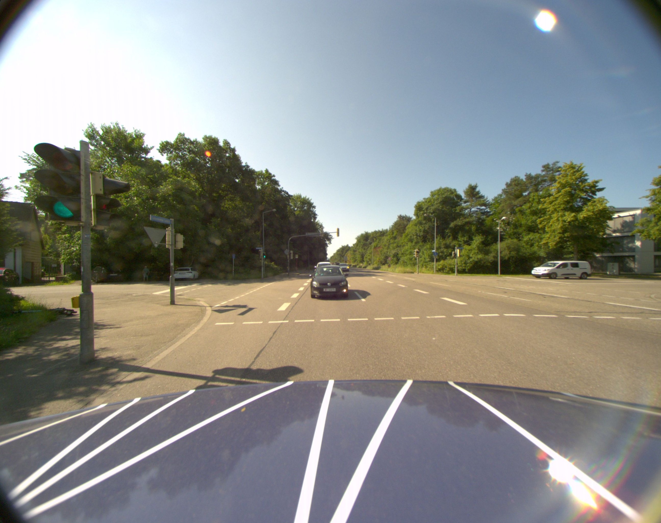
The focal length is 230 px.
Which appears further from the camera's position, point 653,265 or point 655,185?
point 653,265

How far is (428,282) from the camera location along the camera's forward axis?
18.8 meters

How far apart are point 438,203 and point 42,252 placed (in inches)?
2409

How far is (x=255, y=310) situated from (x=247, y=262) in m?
28.7

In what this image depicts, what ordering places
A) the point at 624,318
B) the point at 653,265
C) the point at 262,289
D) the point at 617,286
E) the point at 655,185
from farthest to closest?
the point at 653,265, the point at 655,185, the point at 617,286, the point at 262,289, the point at 624,318

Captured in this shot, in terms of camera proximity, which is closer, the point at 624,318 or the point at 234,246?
the point at 624,318

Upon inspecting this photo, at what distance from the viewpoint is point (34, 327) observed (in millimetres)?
6182

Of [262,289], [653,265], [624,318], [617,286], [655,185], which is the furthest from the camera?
[653,265]

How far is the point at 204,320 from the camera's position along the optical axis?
7.34 metres

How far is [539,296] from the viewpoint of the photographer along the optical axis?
38.1 feet

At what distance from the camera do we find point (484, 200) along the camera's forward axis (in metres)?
38.4

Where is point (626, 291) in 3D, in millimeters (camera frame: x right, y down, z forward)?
(18486, 1722, 14556)

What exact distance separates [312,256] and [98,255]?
174ft

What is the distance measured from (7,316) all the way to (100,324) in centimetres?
292

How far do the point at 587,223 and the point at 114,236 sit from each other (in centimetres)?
4694

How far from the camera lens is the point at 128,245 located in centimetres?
2116

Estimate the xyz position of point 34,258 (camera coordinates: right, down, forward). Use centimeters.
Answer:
(-3153, -58, 2463)

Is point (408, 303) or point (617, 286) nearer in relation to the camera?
point (408, 303)

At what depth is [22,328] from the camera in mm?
6440

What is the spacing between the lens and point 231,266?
3085cm

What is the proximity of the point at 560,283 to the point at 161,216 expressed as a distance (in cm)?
3422

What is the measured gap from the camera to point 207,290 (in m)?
14.9

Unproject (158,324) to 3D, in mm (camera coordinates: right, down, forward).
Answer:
(-5193, 1803, 6939)
